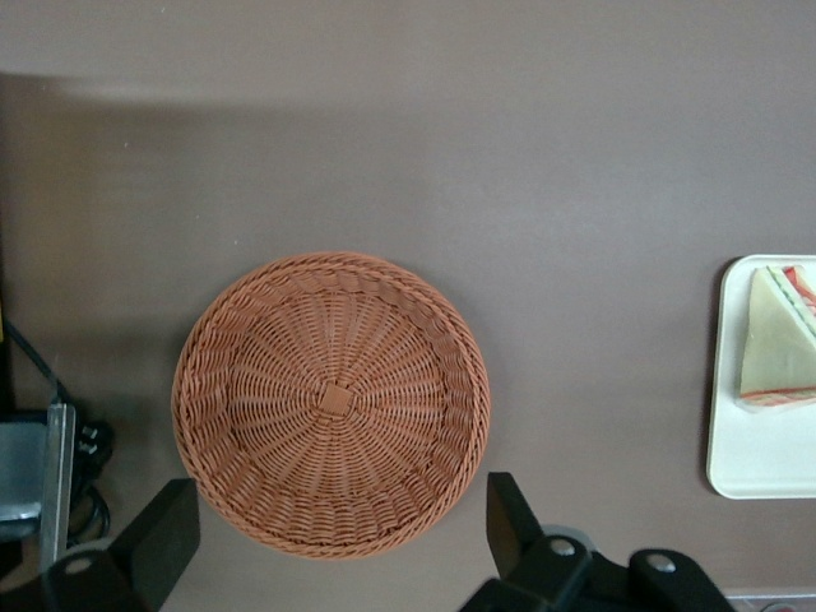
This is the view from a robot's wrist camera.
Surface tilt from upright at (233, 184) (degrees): 90 deg
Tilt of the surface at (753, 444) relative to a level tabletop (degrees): 0 deg
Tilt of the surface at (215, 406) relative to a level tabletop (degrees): 49 deg
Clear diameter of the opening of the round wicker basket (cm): 27.4 cm
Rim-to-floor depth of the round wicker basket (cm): 4.3 cm
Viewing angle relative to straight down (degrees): 6 deg
